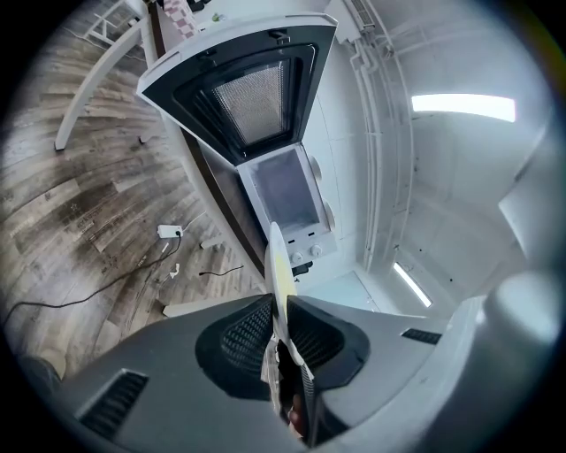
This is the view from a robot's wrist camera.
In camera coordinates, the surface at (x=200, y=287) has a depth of 37.3 in.
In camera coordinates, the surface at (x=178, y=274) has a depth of 30.7 in.
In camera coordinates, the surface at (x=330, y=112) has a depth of 71.7 in.
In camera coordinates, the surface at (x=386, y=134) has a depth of 70.4 in.
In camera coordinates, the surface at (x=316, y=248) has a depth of 17.8 in.
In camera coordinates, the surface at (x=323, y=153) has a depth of 86.1 in.
